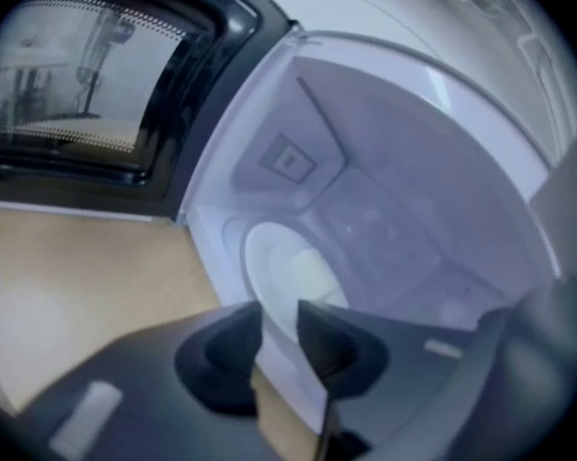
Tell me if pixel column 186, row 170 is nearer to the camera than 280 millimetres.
yes
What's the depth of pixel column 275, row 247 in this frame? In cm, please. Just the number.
16.9
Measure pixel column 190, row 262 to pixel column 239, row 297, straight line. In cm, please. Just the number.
8.1
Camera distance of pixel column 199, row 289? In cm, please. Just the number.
13.8
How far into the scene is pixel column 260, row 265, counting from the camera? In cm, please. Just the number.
14.3
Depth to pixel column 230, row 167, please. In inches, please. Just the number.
5.5
